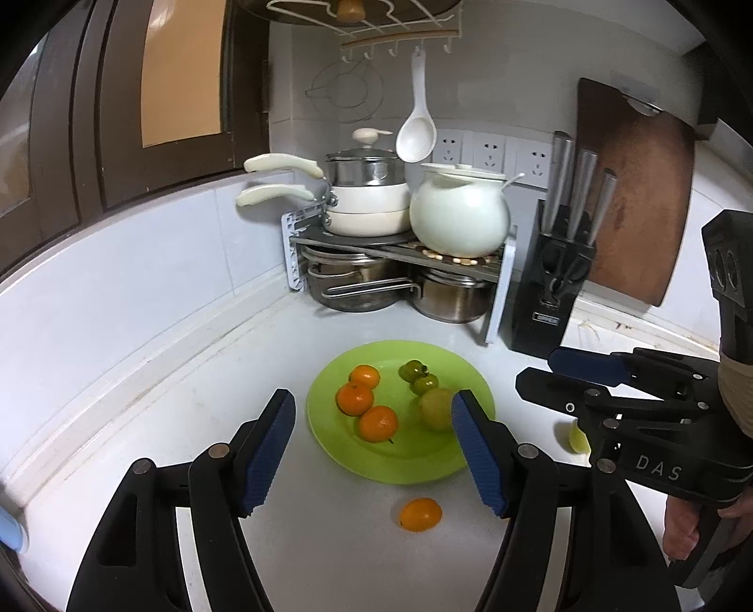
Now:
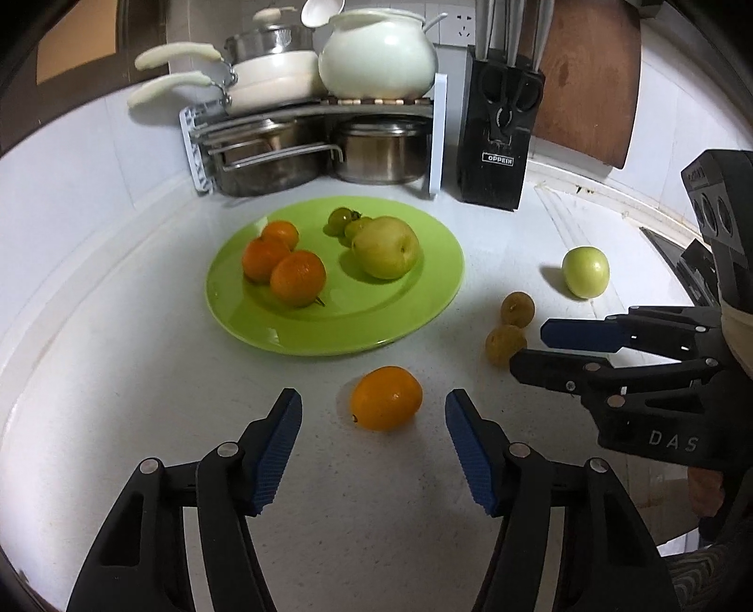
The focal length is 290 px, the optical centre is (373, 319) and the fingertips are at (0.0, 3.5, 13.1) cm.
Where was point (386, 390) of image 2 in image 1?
[421, 511]
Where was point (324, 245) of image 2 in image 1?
[398, 389]
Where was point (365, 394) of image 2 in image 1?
[409, 511]
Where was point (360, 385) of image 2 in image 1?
[407, 506]
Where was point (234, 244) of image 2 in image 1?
[327, 372]
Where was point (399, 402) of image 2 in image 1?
[427, 519]
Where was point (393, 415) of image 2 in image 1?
[422, 525]
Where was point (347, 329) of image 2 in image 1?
[406, 467]
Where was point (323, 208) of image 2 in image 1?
[400, 351]
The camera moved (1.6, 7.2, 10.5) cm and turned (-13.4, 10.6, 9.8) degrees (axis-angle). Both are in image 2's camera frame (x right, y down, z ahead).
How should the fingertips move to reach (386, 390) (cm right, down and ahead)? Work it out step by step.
In image 1: (421, 511)
Lens distortion: too large to triangulate
Depth by eye ≈ 13.9 cm
Right of the camera = (x − centre x) × depth / focal length = (386 − 373) × 13.9 / 290 = 0.6 cm
Down from the camera = (y − centre y) × depth / focal length = (390 − 319) × 13.9 / 290 = 3.4 cm
From the fingertips = (right, down, depth) − fingertips = (0.6, 3.4, 13.9) − (0.0, 3.5, 13.1) = (0.6, -0.1, 0.8) cm
Between the fingers? maybe
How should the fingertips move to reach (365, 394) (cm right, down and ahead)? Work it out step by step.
In image 1: (409, 511)
Lens distortion: too large to triangulate
Depth by eye ≈ 13.9 cm
Right of the camera = (x − centre x) × depth / focal length = (365 − 373) × 13.9 / 290 = -0.4 cm
Down from the camera = (y − centre y) × depth / focal length = (394 − 319) × 13.9 / 290 = 3.6 cm
From the fingertips = (right, down, depth) − fingertips = (-0.4, 3.6, 13.9) − (0.0, 3.5, 13.1) = (-0.4, 0.1, 0.8) cm
Between the fingers? maybe
